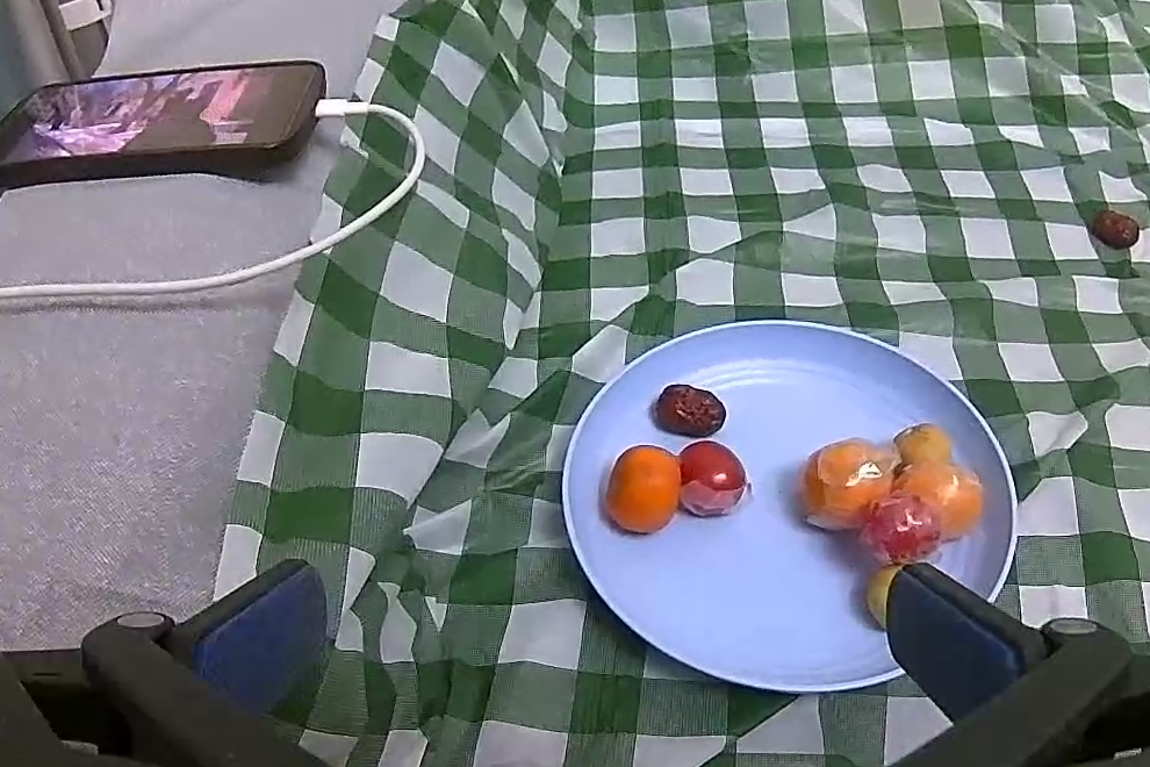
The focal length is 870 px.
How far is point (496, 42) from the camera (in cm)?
52.6
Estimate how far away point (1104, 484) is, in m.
0.37
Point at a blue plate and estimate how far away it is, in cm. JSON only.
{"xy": [756, 599], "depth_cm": 34.4}
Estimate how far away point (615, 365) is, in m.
0.44
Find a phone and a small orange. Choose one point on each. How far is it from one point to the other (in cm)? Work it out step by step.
Phone: pixel (202, 116), depth ≈ 32.8 cm
Small orange: pixel (647, 478), depth ≈ 35.5 cm
Offset in the image plane ≈ 24.2 cm
Depth offset = 35.5 - 32.8 = 2.7 cm
Straight-line distance = √(offset in the image plane² + depth offset²) = √(24.2² + 2.7²) = 24.4 cm
